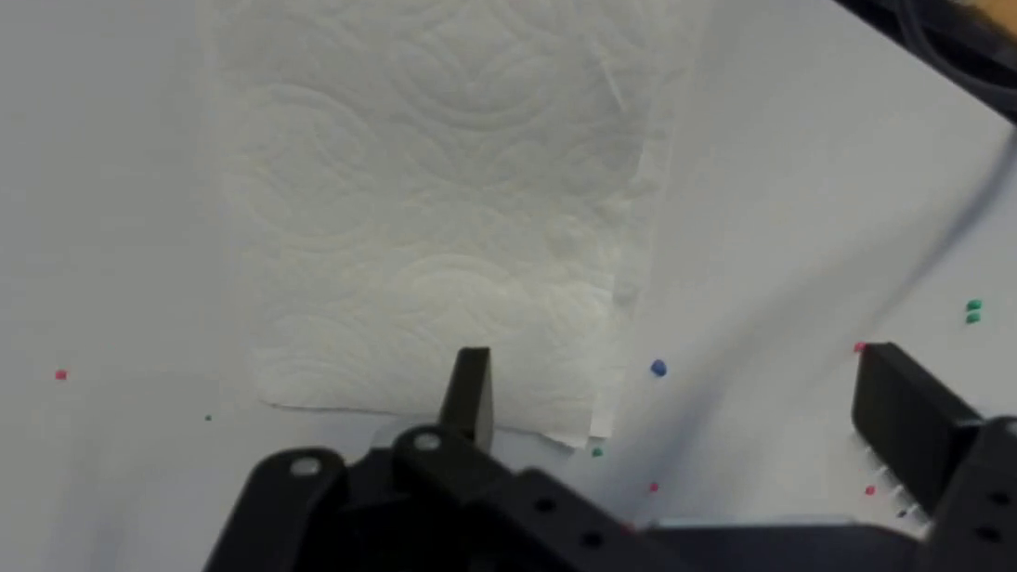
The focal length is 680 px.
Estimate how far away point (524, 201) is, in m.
0.232
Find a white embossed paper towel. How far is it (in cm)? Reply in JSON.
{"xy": [452, 182], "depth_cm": 23.0}
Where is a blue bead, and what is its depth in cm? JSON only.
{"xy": [659, 369], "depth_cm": 26.3}
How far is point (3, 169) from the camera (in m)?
0.238
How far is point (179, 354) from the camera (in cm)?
27.3
